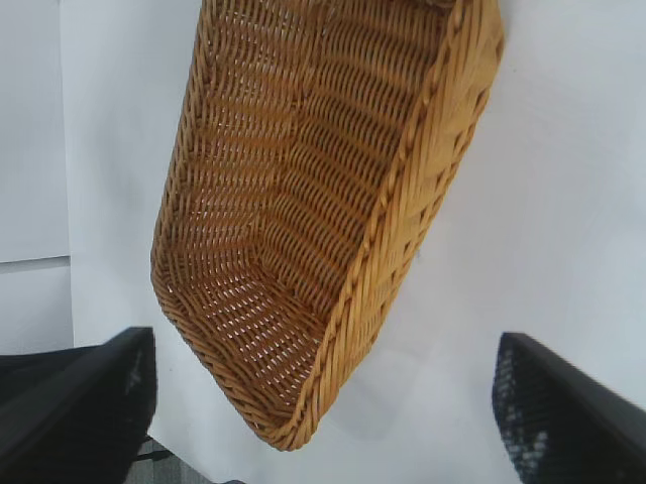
Query: How far would I have to move to get from the spot at pixel (x=139, y=73) to the spot at pixel (x=230, y=40) in a straight line?
[A] 14.1 centimetres [B] 19.8 centimetres [C] 10.0 centimetres [D] 27.8 centimetres
Result: D
Query: Let me know the depth of the spot at pixel (x=230, y=40).
[A] 58.3 centimetres [B] 33.3 centimetres
Result: B
Query: Check: the spot at pixel (x=423, y=315) nearer than 20 centimetres to camera?
[A] Yes [B] No
Result: B
Query: How much distance separates the camera from the spot at pixel (x=172, y=253)?
[A] 8.0 centimetres [B] 84.5 centimetres [C] 17.5 centimetres [D] 38.4 centimetres
Result: D
Query: Determine whether the spot at pixel (x=156, y=102) or the spot at pixel (x=492, y=190) is closer to the camera.
[A] the spot at pixel (x=492, y=190) [B] the spot at pixel (x=156, y=102)
Result: A
Query: Between the spot at pixel (x=139, y=73) and the spot at pixel (x=435, y=300), which is nearer the lens?
[A] the spot at pixel (x=139, y=73) [B] the spot at pixel (x=435, y=300)
Result: B
Query: How far do you reckon the spot at pixel (x=172, y=253) is from the spot at pixel (x=423, y=315)?
[A] 2.1 centimetres [B] 4.3 centimetres [C] 9.1 centimetres [D] 19.1 centimetres
Result: D
